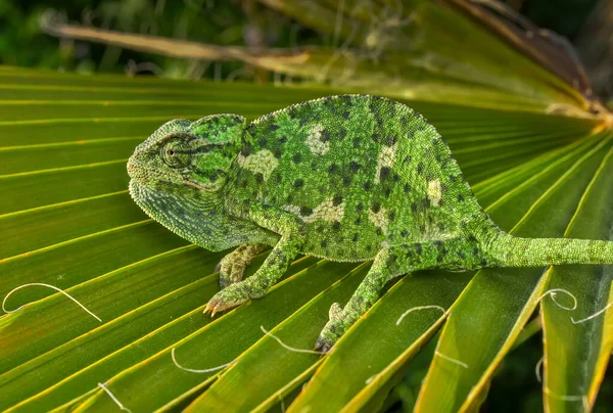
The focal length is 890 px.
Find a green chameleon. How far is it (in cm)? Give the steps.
Location: (328, 197)
Endpoints: (128, 169), (610, 246)
Span in the image = √((610 − 128)² + (246 − 169)²) = 488 px
Real span ≈ 16.0 cm
Distance = focal length × real span ÷ span in the image = 890 × 16.0 ÷ 488 = 29.2 cm
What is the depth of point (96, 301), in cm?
26.0
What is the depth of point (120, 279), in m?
0.267
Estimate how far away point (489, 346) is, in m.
0.241
